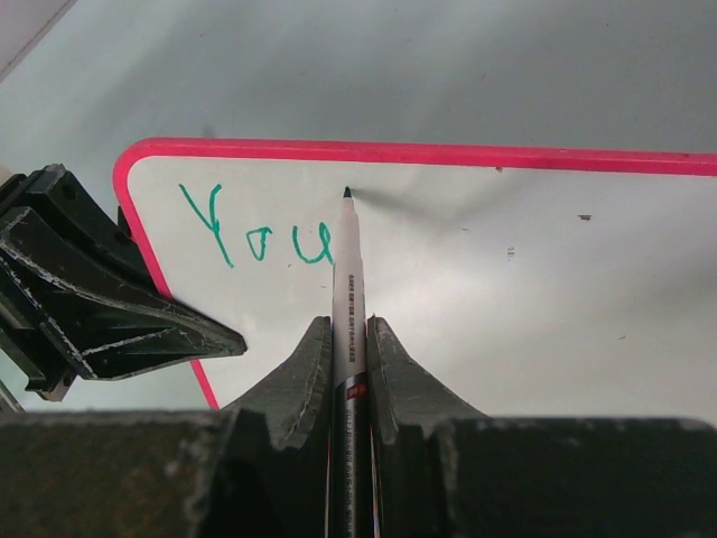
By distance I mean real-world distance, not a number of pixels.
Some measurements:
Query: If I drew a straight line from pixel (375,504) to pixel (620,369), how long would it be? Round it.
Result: 17 centimetres
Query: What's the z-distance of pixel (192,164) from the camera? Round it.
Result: 19 centimetres
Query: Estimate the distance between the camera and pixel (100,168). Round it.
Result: 46 centimetres
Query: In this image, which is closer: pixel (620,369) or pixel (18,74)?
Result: Pixel (620,369)
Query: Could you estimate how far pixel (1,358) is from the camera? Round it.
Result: 44 centimetres
